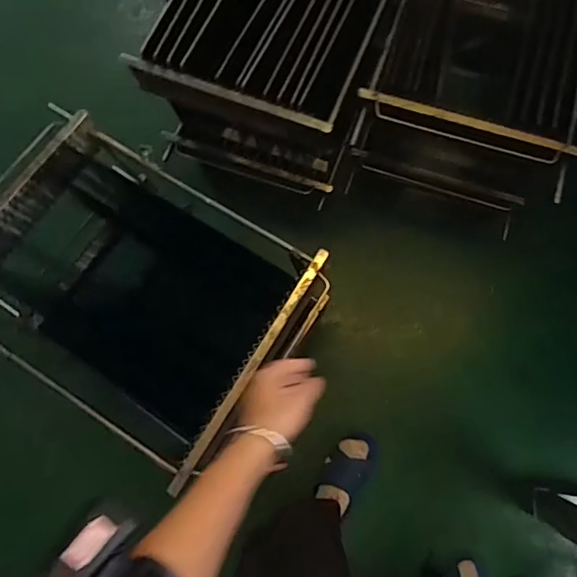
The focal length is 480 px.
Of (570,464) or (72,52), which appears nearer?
(570,464)

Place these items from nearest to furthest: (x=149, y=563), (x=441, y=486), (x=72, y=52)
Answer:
(x=149, y=563)
(x=441, y=486)
(x=72, y=52)

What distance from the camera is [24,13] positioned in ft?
4.082

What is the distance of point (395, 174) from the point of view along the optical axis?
1.154 m

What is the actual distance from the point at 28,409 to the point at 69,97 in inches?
32.34

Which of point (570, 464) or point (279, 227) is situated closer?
point (570, 464)

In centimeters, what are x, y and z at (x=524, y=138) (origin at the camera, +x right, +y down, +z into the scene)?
(42.8, -27.0, 80.3)

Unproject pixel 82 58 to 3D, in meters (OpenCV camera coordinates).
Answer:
(-0.567, -0.652, 1.395)

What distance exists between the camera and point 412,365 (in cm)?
126.7

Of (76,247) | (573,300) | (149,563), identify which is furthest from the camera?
(76,247)

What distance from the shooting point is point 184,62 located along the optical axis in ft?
2.836

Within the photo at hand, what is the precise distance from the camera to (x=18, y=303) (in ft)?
3.257

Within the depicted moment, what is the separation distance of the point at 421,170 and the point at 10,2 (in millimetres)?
1081

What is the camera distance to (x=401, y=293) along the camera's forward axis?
1.270 meters

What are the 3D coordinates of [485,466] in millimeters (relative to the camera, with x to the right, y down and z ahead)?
(493, 436, 1187)

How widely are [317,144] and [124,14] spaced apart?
830 millimetres

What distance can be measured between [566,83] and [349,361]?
0.842m

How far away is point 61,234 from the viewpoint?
102.4 cm

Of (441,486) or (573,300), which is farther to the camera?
(441,486)

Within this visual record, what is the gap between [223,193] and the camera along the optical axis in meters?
1.374

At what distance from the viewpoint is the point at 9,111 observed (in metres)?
1.318

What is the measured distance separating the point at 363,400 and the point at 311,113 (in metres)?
0.781

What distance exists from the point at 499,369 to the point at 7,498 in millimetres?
1121
